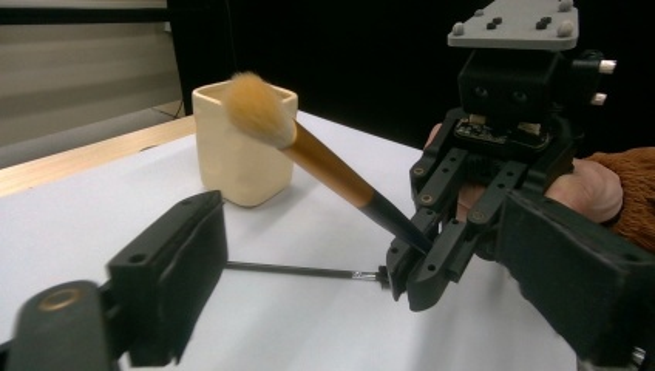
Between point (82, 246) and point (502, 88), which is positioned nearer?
point (502, 88)

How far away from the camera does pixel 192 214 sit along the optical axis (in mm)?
76

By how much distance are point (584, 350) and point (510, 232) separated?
30 mm

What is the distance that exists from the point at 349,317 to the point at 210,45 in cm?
123.0

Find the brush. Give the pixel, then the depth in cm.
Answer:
[325,166], 7.2 cm

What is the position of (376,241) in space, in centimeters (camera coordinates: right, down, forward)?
(4.8, 5.5, 33.3)

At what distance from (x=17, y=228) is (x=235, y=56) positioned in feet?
3.813

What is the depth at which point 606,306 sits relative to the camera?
0.060 metres

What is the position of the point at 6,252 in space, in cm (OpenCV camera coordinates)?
(-25.7, 5.3, 26.7)

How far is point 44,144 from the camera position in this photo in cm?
126.3

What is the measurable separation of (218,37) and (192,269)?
1.345m

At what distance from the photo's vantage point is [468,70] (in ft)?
0.568

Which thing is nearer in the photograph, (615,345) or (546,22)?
(615,345)

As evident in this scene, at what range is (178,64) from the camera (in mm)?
1283

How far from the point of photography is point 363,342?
23.8 centimetres

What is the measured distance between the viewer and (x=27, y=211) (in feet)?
1.019

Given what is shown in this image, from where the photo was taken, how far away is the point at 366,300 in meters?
0.270

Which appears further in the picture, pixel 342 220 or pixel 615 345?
pixel 342 220
